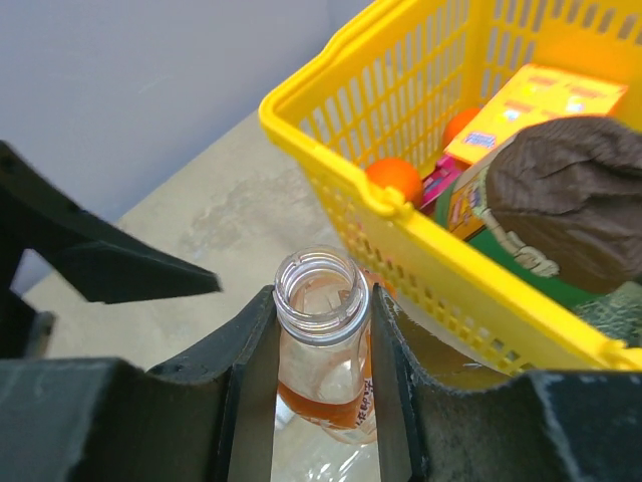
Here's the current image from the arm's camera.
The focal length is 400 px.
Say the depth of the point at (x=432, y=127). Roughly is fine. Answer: 500mm
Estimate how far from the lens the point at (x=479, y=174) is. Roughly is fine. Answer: 278mm
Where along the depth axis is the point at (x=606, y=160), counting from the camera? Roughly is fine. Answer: 213mm
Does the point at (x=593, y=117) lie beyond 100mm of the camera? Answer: Yep
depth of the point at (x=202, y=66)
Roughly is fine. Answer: 596mm
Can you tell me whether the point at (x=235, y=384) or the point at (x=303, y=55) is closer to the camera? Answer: The point at (x=235, y=384)
